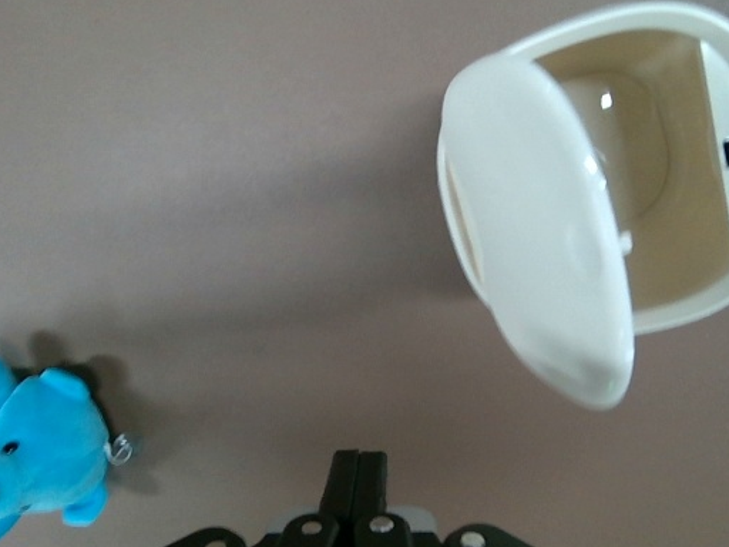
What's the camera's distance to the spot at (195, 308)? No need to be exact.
18 in
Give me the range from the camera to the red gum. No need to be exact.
No red gum in view
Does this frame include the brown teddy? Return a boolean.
False
